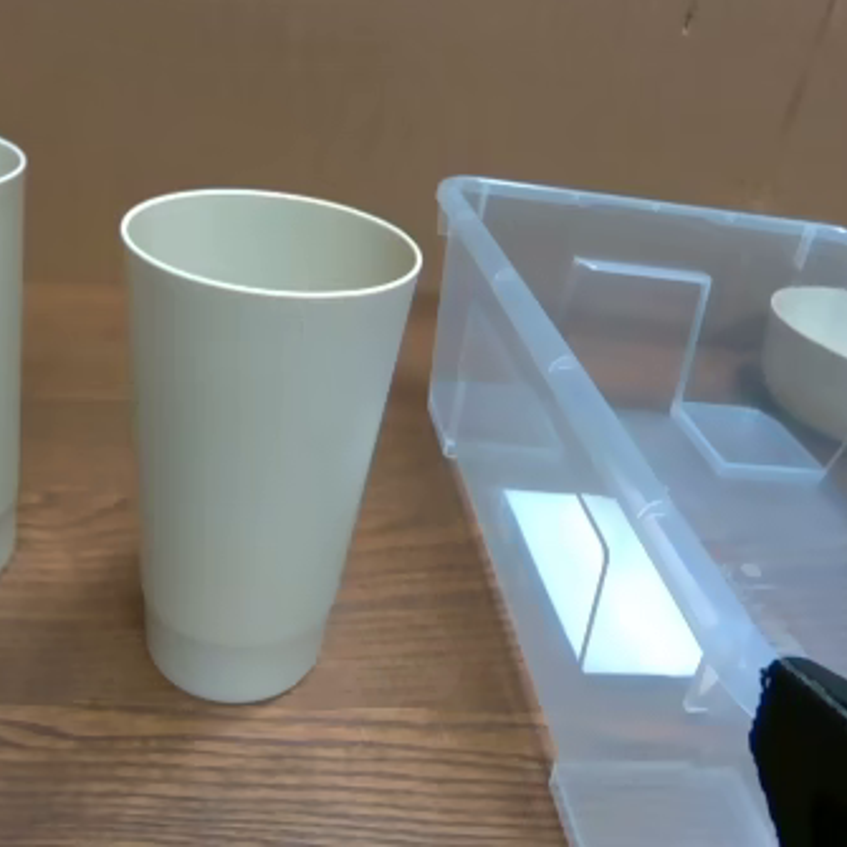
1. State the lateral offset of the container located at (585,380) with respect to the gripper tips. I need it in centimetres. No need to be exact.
right 8 centimetres
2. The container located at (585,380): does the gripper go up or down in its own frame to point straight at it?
down
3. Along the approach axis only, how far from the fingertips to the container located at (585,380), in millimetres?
about 182 millimetres
